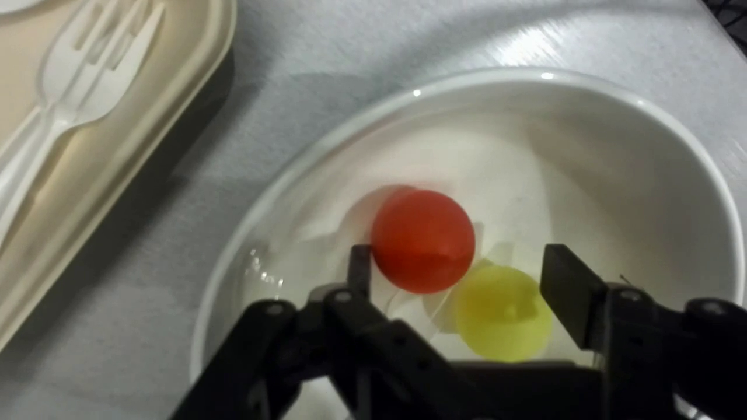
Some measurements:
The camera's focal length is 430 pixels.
### To set a cup down right next to the tan rectangular tray located at (55, 220), which side of the image should it go on, left or right?
Left

### To drag the tan rectangular tray located at (55, 220) away from the centre of the photo, which way should it be pulled, right or left?
Left

